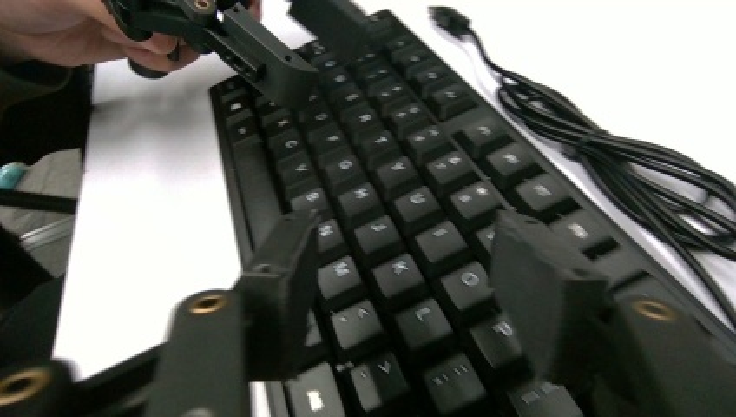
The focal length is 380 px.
Of the two, the point at 464,266 and the plug at 448,18, which one is farther back? Tell me briefly. The plug at 448,18, by depth.
How much distance lies between the point at 115,325 and the point at 219,98, point to point, in cm? Tell me briefly. 13.7 cm or so.
how far past the point at 441,245 is the point at 85,164, depth-wise
Report lengths in cm. Tell me briefly. Approximately 10.9 cm.
how far is the point at 85,164 from the plug at 448,18 in real life
Report lengths in cm. Answer in a sentence. It's about 25.2 cm.
How far away does the point at 115,325 sit from the point where this was shot, in cm? Tell me briefly. 16.2 cm, roughly.
